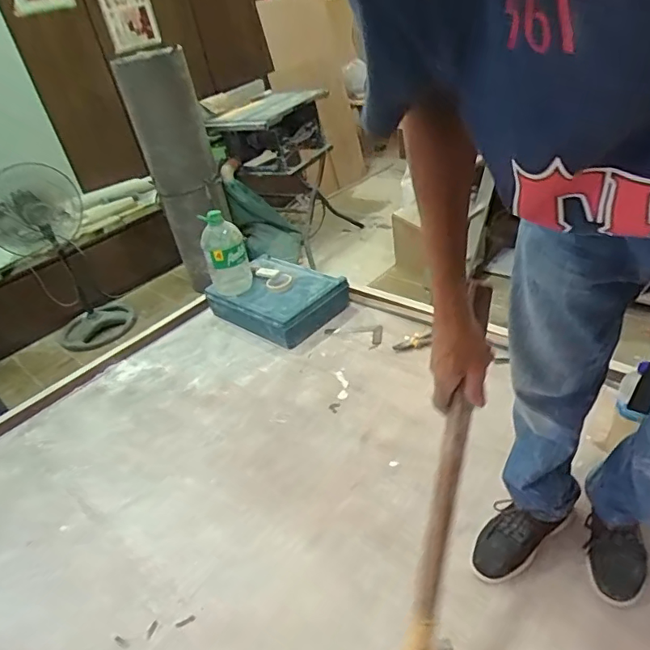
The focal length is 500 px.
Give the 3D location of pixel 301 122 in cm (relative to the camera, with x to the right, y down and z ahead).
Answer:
(-12.2, -107.5, 263.3)

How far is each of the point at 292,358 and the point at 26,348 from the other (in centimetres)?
142.3

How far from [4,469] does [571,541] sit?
1.444 meters

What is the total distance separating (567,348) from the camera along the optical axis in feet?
2.254

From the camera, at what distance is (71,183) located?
234.0 centimetres

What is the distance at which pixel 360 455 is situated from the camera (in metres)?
1.316

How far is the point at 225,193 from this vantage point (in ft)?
8.438

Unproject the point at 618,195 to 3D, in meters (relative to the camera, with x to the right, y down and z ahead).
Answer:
(0.160, -0.070, 0.269)

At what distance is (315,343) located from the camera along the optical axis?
68.47 inches

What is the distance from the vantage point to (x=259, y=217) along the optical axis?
289.9 cm

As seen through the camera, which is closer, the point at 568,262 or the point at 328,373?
the point at 568,262

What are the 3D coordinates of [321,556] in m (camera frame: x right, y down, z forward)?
(-0.008, 0.514, 1.101)

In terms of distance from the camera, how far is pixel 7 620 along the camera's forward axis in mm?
1055

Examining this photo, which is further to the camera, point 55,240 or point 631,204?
point 55,240

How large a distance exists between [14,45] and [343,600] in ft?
8.035

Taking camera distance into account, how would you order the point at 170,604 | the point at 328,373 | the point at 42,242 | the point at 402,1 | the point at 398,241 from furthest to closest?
the point at 398,241
the point at 42,242
the point at 328,373
the point at 170,604
the point at 402,1

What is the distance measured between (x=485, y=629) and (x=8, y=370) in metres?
2.314

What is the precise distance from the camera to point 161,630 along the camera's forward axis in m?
1.009

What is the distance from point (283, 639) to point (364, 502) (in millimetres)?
346

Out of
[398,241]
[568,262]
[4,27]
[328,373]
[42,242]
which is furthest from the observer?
[398,241]

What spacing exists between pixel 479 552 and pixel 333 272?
2093 millimetres

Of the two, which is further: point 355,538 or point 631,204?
point 355,538

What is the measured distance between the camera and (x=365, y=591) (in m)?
1.022
